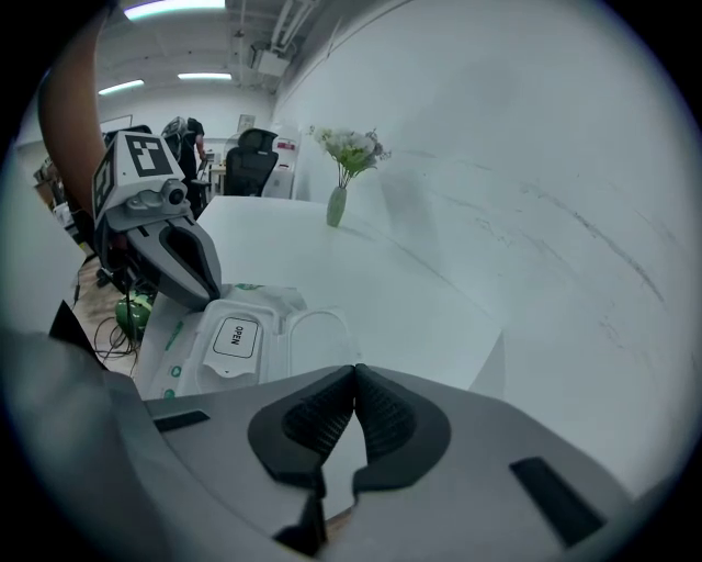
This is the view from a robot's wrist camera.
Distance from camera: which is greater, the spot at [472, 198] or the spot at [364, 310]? spot at [472, 198]
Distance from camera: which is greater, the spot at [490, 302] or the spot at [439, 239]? spot at [439, 239]
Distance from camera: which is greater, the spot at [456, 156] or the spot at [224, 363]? spot at [456, 156]
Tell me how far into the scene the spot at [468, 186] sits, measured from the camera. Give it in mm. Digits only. 378
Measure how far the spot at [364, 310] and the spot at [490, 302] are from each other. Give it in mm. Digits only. 363
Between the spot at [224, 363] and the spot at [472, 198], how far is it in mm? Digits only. 584
